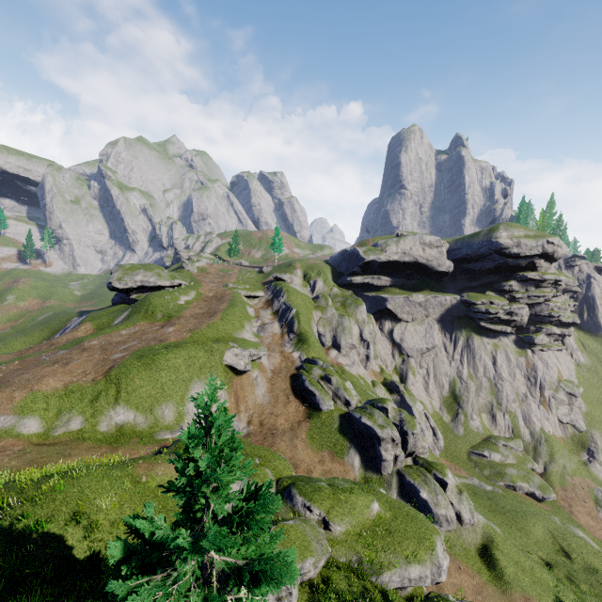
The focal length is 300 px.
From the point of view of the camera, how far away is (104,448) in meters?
24.8

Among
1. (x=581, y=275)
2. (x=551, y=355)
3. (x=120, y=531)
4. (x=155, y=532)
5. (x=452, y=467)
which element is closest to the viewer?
(x=155, y=532)

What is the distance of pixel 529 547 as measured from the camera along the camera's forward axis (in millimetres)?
34938

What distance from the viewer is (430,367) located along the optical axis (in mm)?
61031

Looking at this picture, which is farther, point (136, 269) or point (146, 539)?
point (136, 269)

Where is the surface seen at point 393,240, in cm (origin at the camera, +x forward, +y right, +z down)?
(6769, 2084, -1364)

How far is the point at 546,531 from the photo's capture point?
124ft

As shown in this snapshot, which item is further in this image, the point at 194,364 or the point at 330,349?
the point at 330,349

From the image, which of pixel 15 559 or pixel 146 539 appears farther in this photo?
pixel 15 559

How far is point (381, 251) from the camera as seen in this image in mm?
66438

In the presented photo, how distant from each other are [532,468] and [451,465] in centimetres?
1385

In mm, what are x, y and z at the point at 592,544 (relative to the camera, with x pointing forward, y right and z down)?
(38344, 37086, 30975)

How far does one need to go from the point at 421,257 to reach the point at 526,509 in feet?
146

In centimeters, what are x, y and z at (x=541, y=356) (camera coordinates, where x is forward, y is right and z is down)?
(6191, 4943, 1151)

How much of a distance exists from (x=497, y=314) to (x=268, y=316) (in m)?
46.1

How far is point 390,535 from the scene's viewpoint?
17.0 metres

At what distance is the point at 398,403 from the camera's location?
169 ft

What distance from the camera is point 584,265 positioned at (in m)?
77.5

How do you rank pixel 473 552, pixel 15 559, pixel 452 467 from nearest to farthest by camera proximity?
pixel 15 559, pixel 473 552, pixel 452 467

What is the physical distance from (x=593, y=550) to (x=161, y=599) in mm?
55207

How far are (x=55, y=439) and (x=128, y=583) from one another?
82.8ft

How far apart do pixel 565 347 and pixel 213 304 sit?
75941 mm

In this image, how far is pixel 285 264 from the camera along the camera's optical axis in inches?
2854
